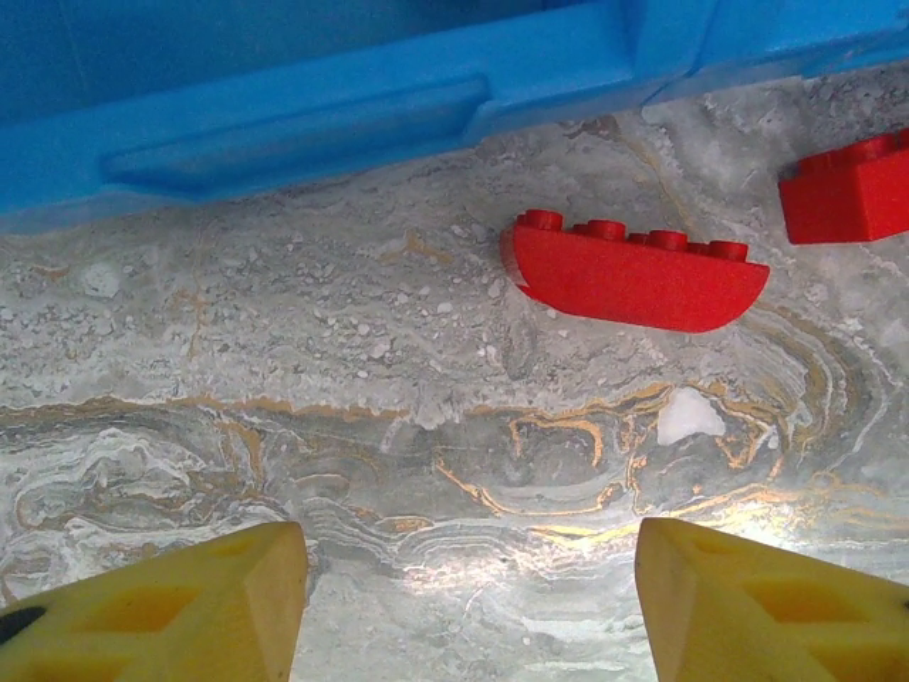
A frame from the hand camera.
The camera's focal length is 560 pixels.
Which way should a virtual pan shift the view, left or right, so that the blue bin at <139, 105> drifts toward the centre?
left

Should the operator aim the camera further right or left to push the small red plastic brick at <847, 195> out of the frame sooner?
left

